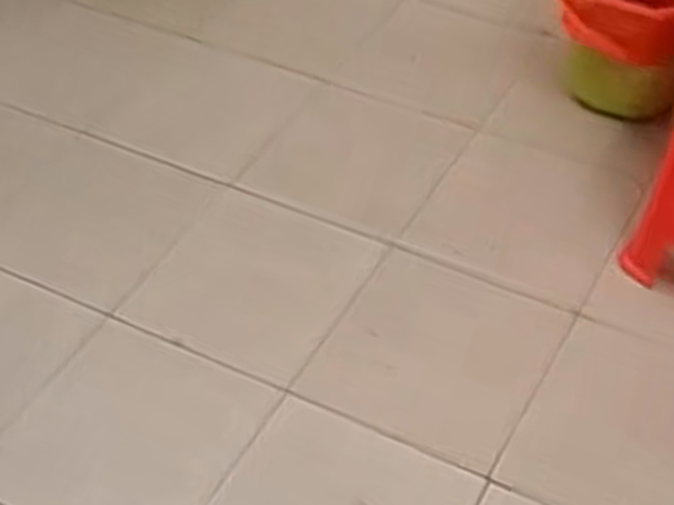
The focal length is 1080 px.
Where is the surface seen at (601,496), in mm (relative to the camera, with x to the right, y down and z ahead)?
(324, 298, 1311)

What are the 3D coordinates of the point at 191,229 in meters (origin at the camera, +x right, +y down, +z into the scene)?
(-0.209, -0.034, 1.596)

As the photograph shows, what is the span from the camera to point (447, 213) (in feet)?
5.325

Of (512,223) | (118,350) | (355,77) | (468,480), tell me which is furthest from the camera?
(355,77)

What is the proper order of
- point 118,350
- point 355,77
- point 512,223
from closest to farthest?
point 118,350, point 512,223, point 355,77

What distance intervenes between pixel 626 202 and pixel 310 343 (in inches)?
21.07

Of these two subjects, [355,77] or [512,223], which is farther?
[355,77]

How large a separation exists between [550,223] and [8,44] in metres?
0.936

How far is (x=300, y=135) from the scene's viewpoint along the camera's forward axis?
1.760m

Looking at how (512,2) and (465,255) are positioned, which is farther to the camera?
(512,2)

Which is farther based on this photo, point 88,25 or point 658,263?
point 88,25

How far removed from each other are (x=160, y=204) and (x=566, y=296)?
0.607 metres

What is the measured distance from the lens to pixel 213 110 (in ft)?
5.949

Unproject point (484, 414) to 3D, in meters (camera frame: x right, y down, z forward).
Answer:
(0.191, 0.210, 1.395)

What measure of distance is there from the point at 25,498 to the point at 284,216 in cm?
53.2

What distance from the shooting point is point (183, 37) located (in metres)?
1.931

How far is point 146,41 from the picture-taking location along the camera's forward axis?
1907 mm

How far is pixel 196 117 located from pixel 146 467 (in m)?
0.645

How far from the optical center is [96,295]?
152.1cm

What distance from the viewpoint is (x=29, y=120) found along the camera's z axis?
1743 millimetres

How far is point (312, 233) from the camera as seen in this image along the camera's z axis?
1.590 m

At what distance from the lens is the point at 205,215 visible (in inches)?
63.48

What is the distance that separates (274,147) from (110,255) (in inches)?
12.94
